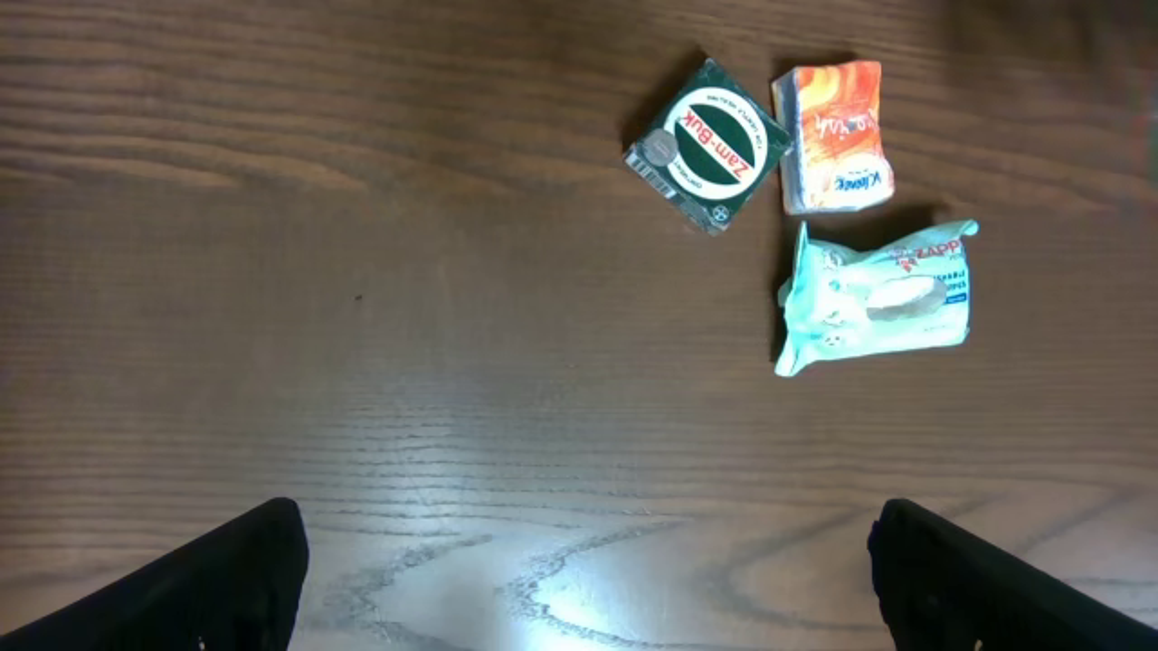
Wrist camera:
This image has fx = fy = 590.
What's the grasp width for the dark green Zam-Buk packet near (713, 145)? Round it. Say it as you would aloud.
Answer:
Six centimetres.
